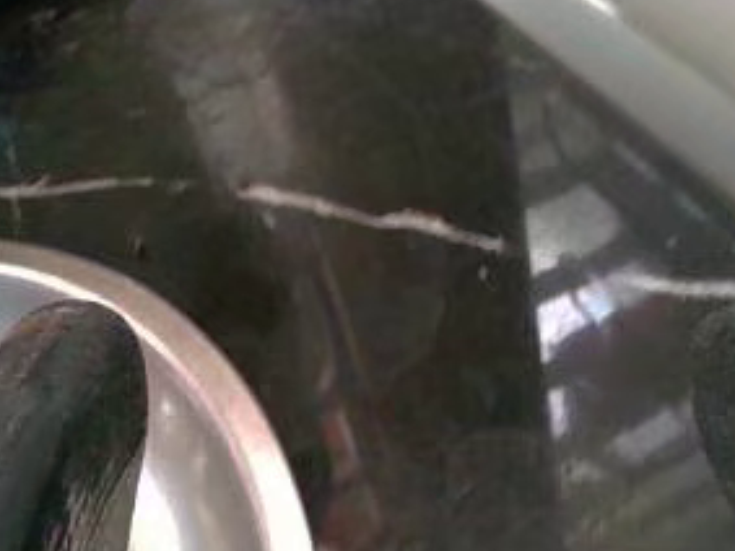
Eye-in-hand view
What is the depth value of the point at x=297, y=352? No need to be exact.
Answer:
20 cm
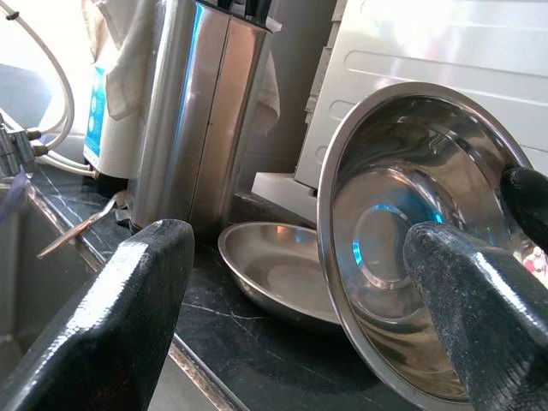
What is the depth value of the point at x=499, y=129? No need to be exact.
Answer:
19 cm
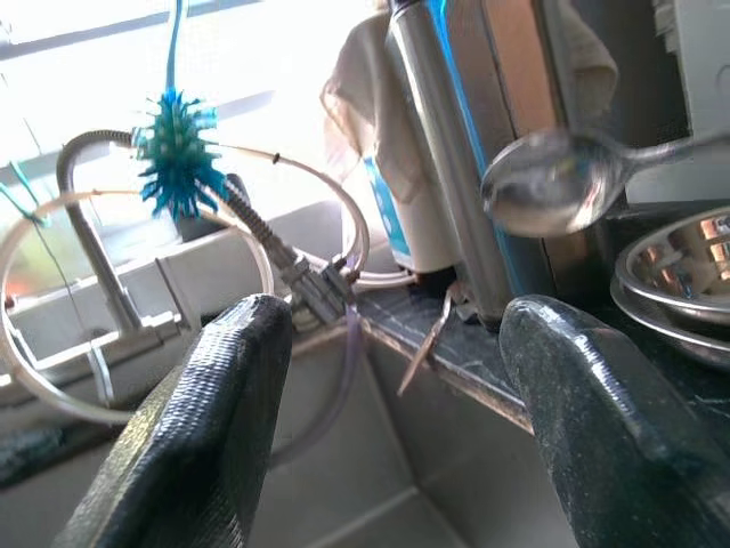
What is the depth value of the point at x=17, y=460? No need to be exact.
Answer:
40 cm
